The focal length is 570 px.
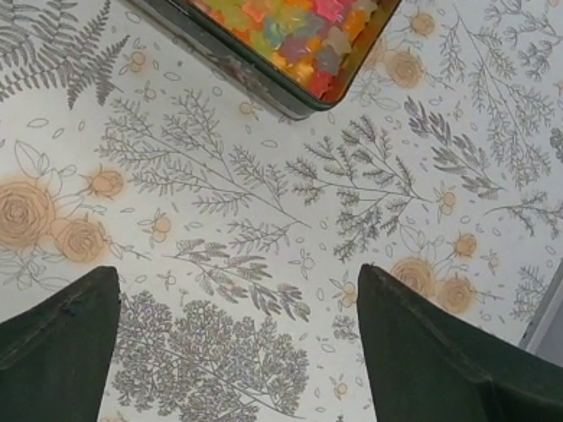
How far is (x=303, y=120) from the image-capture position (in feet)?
1.324

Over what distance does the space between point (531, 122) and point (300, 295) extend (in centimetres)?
24.2

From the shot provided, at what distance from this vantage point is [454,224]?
0.446 metres

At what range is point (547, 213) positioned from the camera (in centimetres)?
47.8

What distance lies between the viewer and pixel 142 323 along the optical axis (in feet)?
1.190

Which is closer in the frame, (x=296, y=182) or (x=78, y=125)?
(x=78, y=125)

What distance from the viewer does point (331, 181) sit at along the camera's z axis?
410 mm

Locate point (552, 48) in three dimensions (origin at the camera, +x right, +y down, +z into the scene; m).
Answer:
(0.223, -0.134, 0.481)

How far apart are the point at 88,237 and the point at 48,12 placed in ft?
0.470

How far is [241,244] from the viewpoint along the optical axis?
38.7 centimetres

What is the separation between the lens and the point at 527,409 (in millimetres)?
63

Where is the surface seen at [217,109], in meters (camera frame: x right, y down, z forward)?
(-0.044, -0.069, 0.381)

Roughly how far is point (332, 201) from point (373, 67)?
0.105 meters

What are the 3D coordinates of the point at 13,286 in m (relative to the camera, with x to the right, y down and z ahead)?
(-0.164, 0.046, 0.336)

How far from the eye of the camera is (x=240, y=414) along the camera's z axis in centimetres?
38.6

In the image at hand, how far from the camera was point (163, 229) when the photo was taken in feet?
1.207

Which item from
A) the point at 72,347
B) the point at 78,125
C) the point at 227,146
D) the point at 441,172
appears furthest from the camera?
the point at 441,172

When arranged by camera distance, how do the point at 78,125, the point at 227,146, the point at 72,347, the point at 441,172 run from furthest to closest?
the point at 441,172
the point at 227,146
the point at 78,125
the point at 72,347

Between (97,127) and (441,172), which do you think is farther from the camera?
(441,172)

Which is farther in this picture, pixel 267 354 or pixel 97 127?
pixel 267 354

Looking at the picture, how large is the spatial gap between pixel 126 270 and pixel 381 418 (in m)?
0.264

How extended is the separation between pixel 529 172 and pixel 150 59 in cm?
31.2

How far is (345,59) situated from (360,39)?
0.054 ft
